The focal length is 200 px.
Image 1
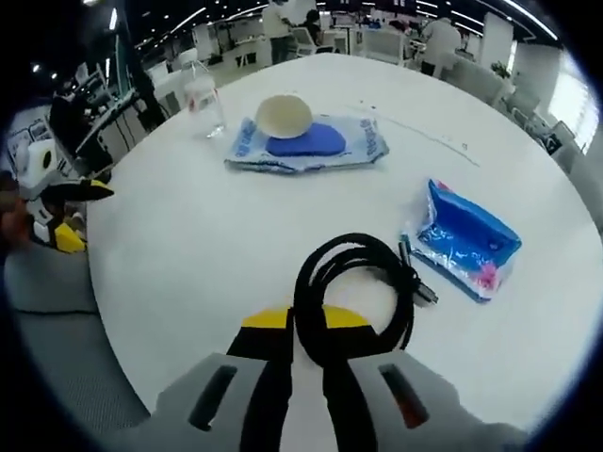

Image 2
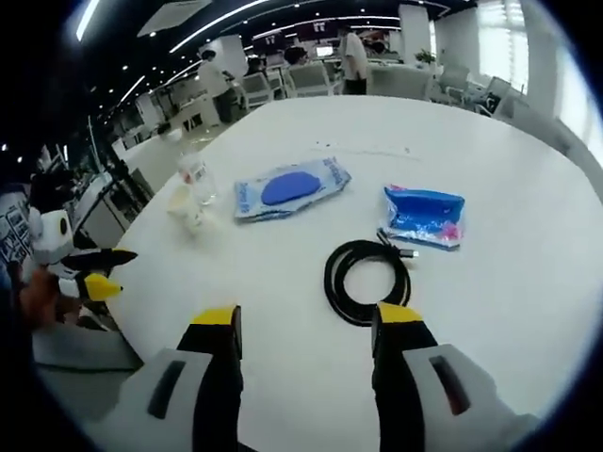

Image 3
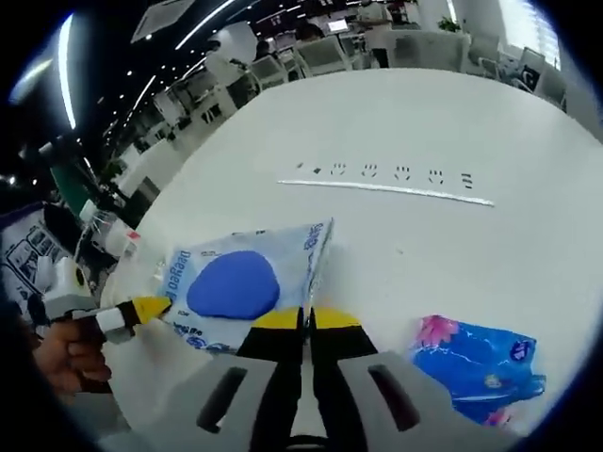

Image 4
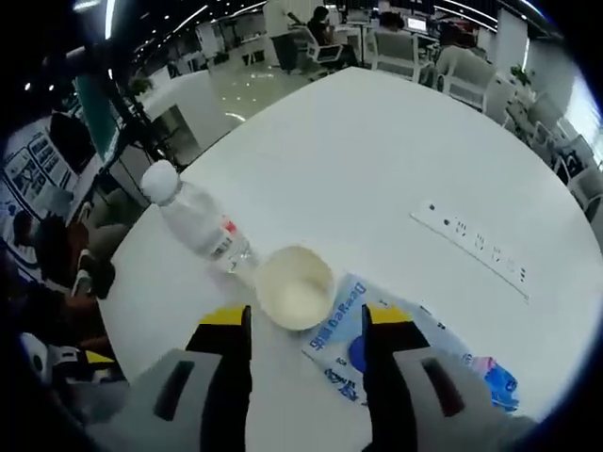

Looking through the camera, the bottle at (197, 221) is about 6.5 inches away.
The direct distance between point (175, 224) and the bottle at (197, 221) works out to 0.9 inches.
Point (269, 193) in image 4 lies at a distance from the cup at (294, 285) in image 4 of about 7.7 inches.
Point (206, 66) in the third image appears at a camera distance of 86.5 inches.
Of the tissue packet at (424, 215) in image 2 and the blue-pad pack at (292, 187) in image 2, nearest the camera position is the tissue packet.
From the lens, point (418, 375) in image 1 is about 1.7 inches away.
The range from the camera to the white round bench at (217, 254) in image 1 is 7.5 inches.
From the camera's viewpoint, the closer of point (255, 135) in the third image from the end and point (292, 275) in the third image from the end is point (292, 275) in the third image from the end.
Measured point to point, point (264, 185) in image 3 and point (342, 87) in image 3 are 16.2 inches apart.
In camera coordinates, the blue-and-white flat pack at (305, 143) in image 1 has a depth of 10.1 inches.
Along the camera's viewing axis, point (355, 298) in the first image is 6.2 inches out.
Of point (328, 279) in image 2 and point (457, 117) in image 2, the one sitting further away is point (457, 117) in image 2.
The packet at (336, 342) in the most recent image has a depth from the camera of 7.5 inches.
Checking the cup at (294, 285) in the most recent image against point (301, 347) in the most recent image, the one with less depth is the cup at (294, 285) in the most recent image.
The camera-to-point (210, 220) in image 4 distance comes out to 6.9 inches.
